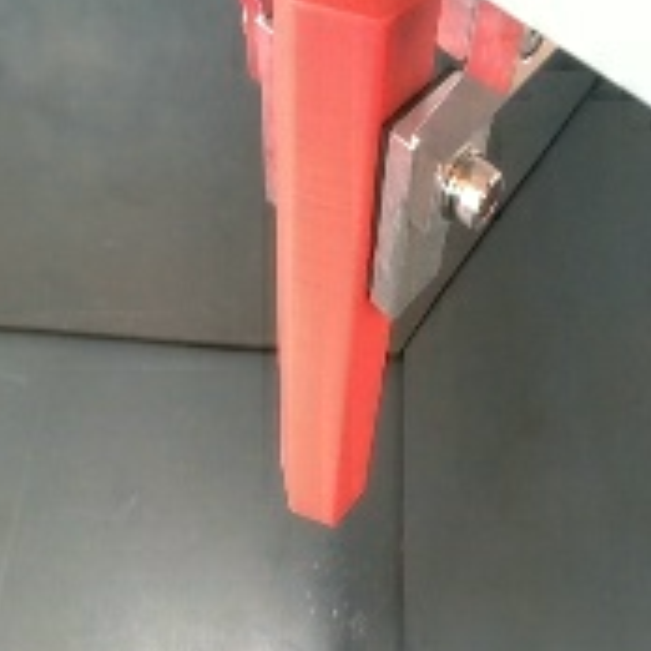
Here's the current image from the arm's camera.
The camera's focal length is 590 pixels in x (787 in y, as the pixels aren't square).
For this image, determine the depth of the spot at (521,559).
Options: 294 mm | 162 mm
294 mm
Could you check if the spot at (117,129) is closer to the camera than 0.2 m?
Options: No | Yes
No
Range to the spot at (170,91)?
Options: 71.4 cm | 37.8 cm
37.8 cm
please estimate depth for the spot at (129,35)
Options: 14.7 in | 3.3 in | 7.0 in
14.7 in
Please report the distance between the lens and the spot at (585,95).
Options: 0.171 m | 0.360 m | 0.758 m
0.360 m
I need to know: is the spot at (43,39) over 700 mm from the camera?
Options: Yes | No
No
